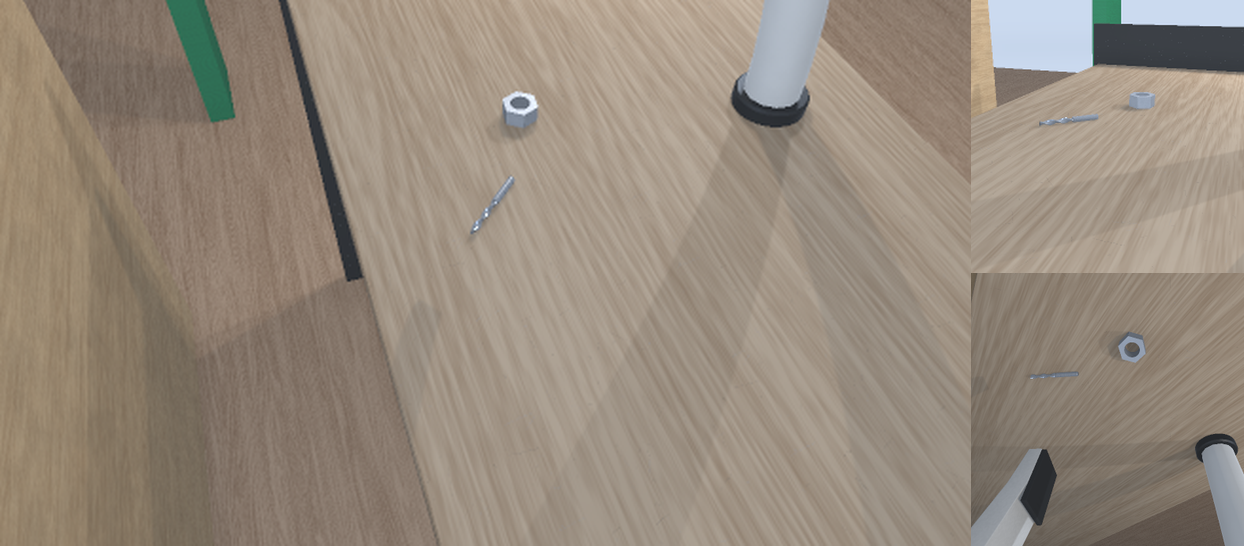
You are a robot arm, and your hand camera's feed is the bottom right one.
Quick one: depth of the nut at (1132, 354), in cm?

33.3 centimetres.

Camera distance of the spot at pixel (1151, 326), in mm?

Around 311 millimetres.

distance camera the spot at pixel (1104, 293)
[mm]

Depth: 294 millimetres.

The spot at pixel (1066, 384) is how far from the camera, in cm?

Around 40.2 centimetres.

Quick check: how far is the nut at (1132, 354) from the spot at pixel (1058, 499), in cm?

Straight line: 58.1 centimetres.

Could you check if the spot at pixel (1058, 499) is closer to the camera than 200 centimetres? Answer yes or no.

Yes.

